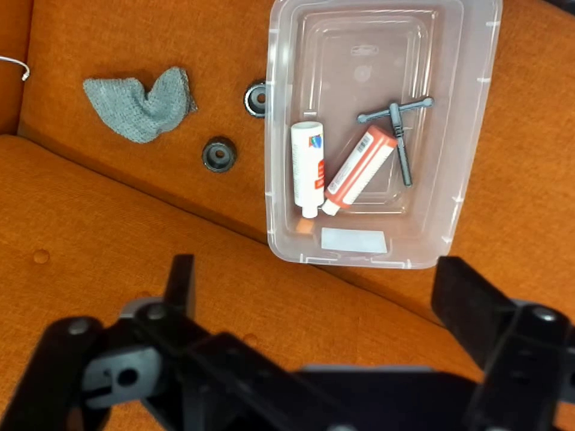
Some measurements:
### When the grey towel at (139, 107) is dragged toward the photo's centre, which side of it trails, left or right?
left

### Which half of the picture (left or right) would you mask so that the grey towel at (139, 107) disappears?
left

